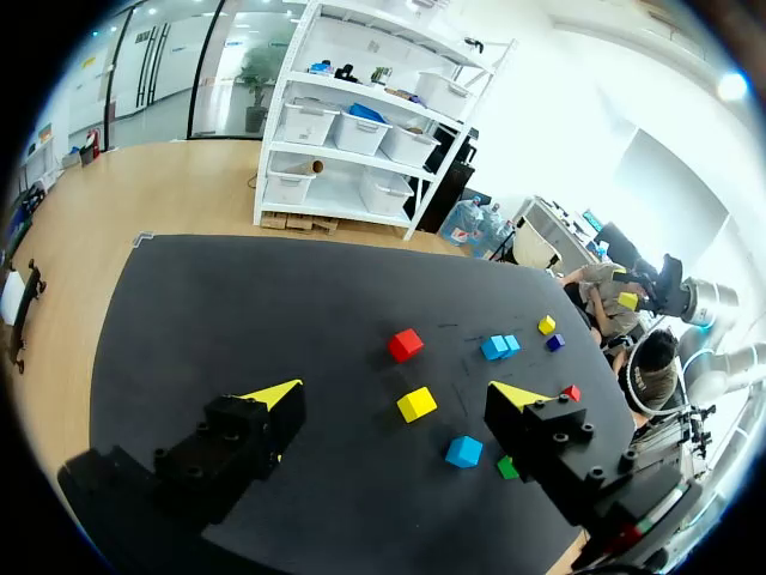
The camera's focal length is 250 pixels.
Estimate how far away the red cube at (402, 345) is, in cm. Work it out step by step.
Physical size ≈ 4.0 cm
Opposite edges: (391, 353), (416, 337)
Size in the image = √((416 - 391)² + (353 - 337)²) = 30 px
Distance = focal length × physical size / size in the image = 250 × 4.0 / 30 = 33.3 cm
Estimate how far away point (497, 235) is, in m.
1.982
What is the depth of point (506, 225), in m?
1.948
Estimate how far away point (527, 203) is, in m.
2.567
